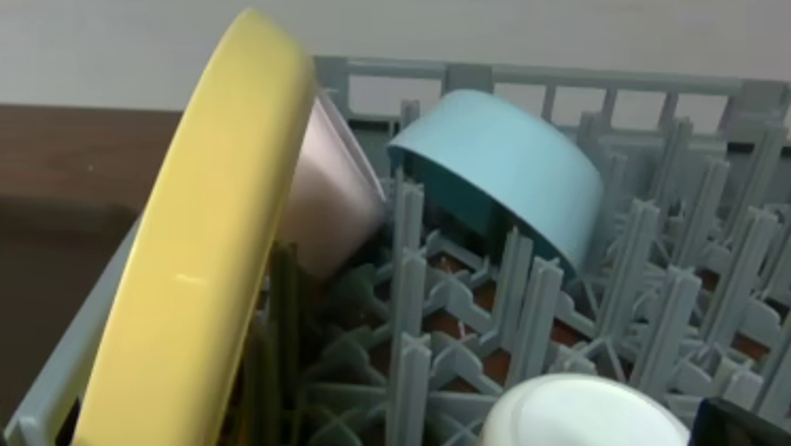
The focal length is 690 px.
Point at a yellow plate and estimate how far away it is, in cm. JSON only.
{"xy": [157, 393], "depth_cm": 12.8}
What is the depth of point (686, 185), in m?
0.458
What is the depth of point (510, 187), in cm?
31.1
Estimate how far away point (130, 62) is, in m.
0.601
